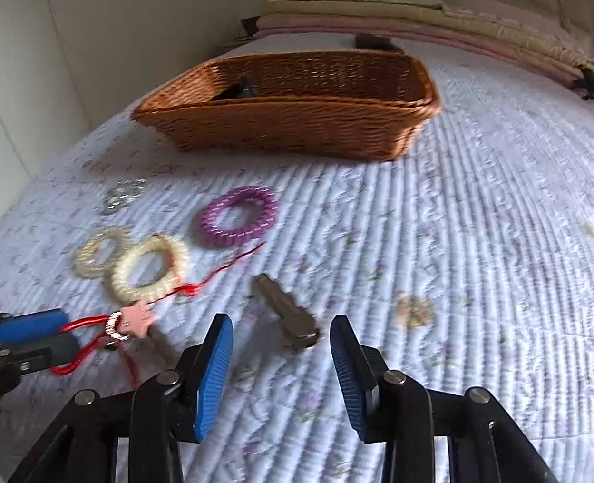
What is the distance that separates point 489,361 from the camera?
117mm

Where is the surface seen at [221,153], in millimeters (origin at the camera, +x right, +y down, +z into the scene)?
(-73, -86, 270)

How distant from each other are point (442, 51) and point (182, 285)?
0.96 m

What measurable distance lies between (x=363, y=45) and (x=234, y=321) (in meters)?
0.80

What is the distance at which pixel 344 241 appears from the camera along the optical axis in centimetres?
18.1

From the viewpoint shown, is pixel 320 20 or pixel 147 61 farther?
pixel 147 61

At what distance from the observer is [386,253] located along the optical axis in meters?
0.17

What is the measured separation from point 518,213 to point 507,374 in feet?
0.45

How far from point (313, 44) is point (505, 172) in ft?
2.36

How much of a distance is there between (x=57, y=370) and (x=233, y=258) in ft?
0.47

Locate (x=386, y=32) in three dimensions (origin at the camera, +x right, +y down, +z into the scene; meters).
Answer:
(0.344, -0.780, 0.850)

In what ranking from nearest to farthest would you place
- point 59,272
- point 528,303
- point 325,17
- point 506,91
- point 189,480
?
1. point 189,480
2. point 528,303
3. point 59,272
4. point 506,91
5. point 325,17

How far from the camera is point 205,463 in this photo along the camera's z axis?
0.322ft

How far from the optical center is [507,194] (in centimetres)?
20.0

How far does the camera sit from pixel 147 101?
258 mm

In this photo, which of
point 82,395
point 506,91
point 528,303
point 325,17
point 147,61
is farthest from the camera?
point 147,61

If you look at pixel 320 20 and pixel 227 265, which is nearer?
pixel 227 265

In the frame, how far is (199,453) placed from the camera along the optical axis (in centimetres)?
10.1

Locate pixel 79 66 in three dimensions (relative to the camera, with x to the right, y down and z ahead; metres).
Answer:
(-0.880, -0.730, 0.786)

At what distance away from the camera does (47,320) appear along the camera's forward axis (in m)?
0.13

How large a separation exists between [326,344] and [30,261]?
0.28m

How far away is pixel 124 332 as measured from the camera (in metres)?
0.14

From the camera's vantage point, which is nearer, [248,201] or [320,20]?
[248,201]
